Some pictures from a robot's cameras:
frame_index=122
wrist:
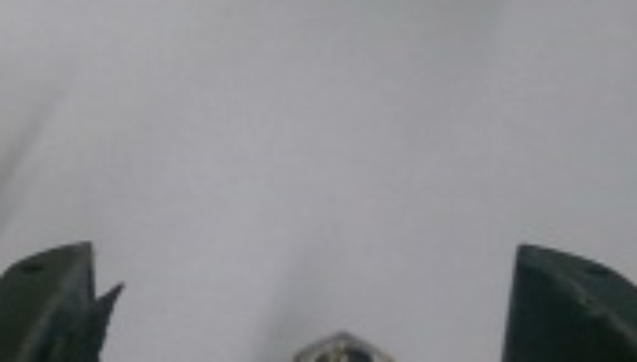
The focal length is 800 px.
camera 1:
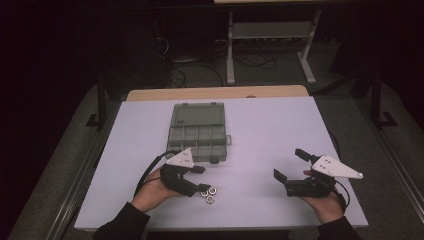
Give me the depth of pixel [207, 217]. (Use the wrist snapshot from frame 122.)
18.3 centimetres.
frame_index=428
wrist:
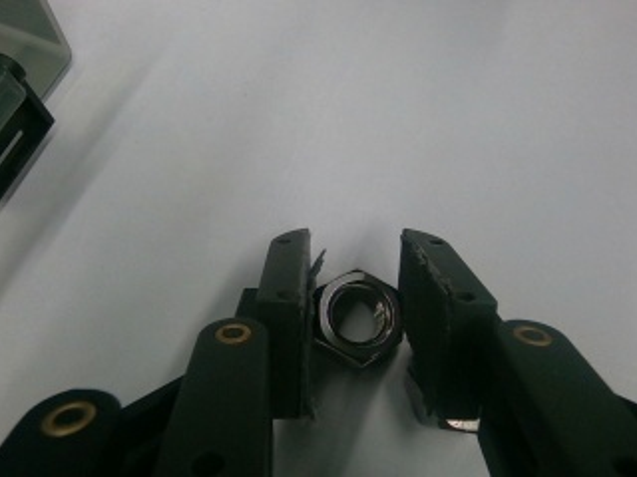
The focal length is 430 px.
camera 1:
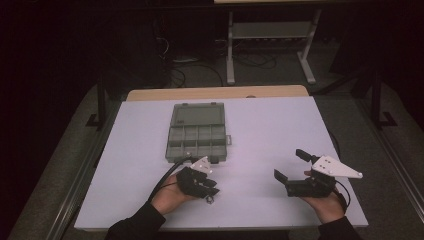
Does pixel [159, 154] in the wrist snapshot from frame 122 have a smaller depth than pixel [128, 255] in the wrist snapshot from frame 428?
Nope.
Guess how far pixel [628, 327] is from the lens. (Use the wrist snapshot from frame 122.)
8.4 centimetres.
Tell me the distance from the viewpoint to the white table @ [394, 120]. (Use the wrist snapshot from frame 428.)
13.8 centimetres.
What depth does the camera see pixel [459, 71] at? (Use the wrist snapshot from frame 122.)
22.7 centimetres.
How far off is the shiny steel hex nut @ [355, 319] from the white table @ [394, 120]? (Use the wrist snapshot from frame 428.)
7.1 centimetres.
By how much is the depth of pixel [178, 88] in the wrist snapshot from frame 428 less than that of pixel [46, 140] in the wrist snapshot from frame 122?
5.6 centimetres.
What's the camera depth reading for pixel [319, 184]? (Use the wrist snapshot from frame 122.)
19.5 centimetres.
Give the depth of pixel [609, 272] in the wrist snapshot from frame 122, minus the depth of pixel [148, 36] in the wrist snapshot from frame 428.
-3.8 centimetres.
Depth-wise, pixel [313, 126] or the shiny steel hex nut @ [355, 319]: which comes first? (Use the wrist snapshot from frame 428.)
The shiny steel hex nut @ [355, 319].
